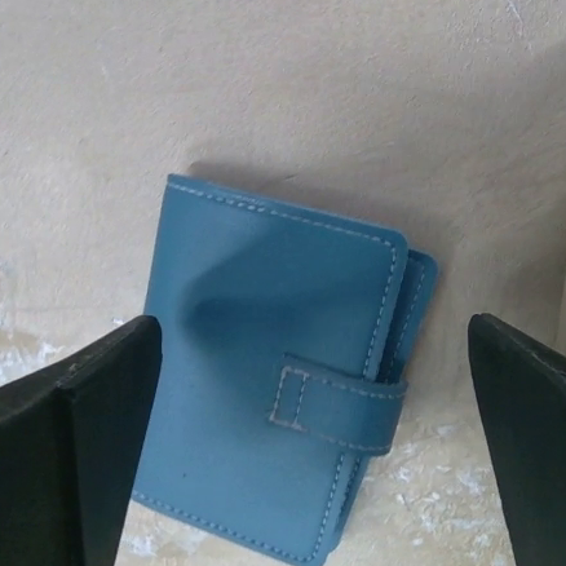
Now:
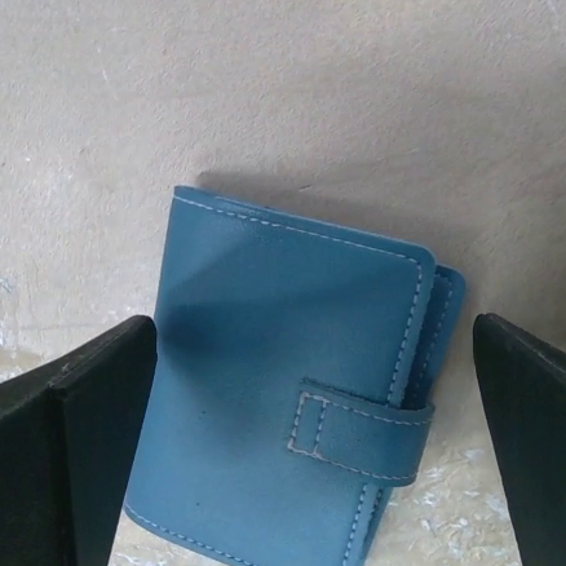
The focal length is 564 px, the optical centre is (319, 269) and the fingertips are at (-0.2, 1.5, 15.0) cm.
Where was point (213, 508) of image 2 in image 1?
[199, 478]
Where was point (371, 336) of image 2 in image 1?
[349, 314]
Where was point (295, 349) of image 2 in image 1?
[278, 326]
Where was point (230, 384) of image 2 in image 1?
[217, 360]
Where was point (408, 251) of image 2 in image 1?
[384, 234]
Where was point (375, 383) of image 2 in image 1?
[352, 358]
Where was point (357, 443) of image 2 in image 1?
[335, 415]
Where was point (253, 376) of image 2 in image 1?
[239, 352]
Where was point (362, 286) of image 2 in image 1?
[341, 267]
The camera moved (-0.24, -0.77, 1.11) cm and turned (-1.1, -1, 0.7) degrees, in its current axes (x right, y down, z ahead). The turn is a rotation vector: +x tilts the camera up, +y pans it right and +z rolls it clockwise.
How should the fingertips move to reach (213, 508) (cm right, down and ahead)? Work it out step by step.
Match in image 1: (199, 478)
Lens distortion: small
Corrected for the turn = (199, 478) rotated by (1.1, 1, -0.7) degrees = (213, 466)
Parallax in y = 466 - 508 = -42 px
Pixels from centre = 466 - 269 = 197 px
Depth = (focal length × move down - pixels from centre × move ahead) / parallax = (564 × (-0.77) - 197 × 1.11) / (-42) = (-434.28 - 218.67) / (-42) = -652.95 / (-42) = 15.5 cm
Right of the camera = (x - centre x) × depth / focal length = (213 - 319) × 15.5 / 564 = -2.9 cm
Down from the camera = (y - centre y) × depth / focal length = (508 - 269) × 15.5 / 564 = 6.6 cm
Offset = (right, down, depth) - fingertips = (-2.9, 6.6, 15.5) - (-0.2, 1.5, 15.0) = (-2.7, 5.1, 0.5) cm
Between the fingers? no
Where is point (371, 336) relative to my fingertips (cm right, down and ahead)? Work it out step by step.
Match in image 1: (349, 314)
Lens distortion: small
Corrected for the turn = (349, 314) rotated by (1.1, 1, -0.7) degrees = (359, 303)
Parallax in y = 303 - 336 = -33 px
Pixels from centre = 303 - 269 = 34 px
Depth = (focal length × move down - pixels from centre × move ahead) / parallax = (564 × (-0.77) - 34 × 1.11) / (-33) = (-434.28 - 37.74) / (-33) = -472.02 / (-33) = 14.3 cm
Right of the camera = (x - centre x) × depth / focal length = (371 - 319) × 14.3 / 564 = 1.3 cm
Down from the camera = (y - centre y) × depth / focal length = (336 - 269) × 14.3 / 564 = 1.7 cm
Offset = (right, down, depth) - fingertips = (1.3, 1.7, 14.3) - (-0.2, 1.5, 15.0) = (1.5, 0.2, -0.7) cm
Between the fingers? yes
